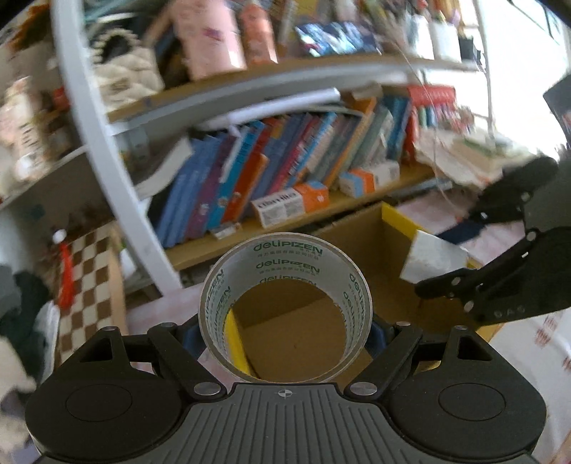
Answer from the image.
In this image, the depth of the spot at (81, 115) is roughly 10.6 in.
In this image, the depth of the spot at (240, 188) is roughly 20.1 in.
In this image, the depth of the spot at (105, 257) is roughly 14.6 in.
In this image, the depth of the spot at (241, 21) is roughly 12.6 in.
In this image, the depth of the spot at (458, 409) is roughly 1.7 in.
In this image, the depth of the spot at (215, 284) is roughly 4.6 in.
